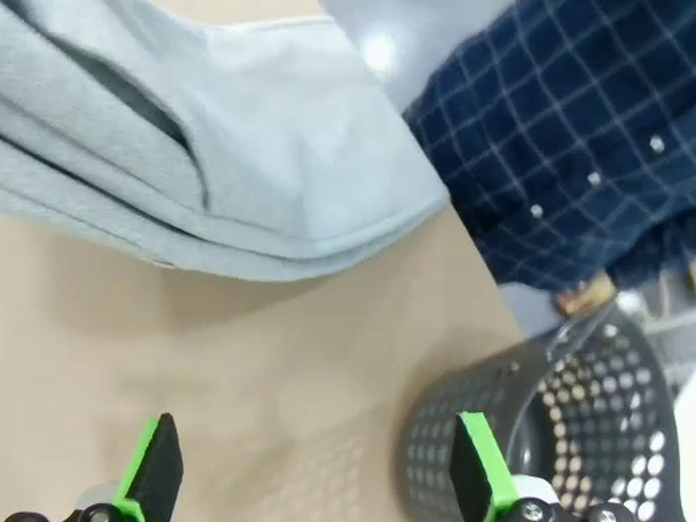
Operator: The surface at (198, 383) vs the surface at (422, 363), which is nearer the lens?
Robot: surface at (198, 383)
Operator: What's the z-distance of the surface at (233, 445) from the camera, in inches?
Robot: 16
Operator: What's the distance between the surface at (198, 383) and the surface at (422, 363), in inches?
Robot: 9
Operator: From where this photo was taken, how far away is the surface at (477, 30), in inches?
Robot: 83
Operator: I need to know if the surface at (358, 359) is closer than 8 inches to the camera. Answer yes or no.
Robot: no
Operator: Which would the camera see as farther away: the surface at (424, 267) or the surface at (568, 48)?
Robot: surface at (424, 267)
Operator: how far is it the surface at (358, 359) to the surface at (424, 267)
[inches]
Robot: 5
